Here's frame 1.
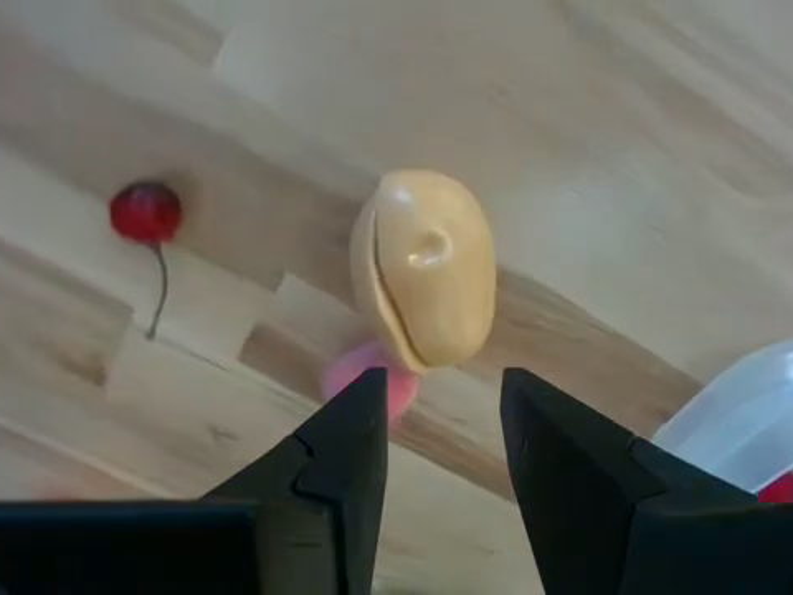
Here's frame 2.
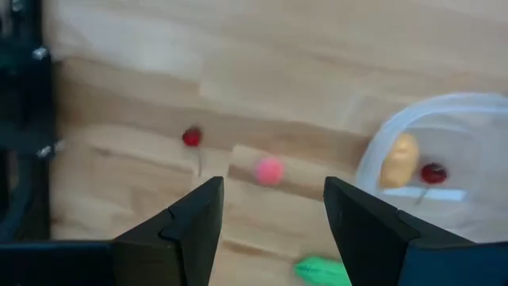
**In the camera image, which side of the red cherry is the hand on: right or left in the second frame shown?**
left

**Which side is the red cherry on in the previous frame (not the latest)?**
left

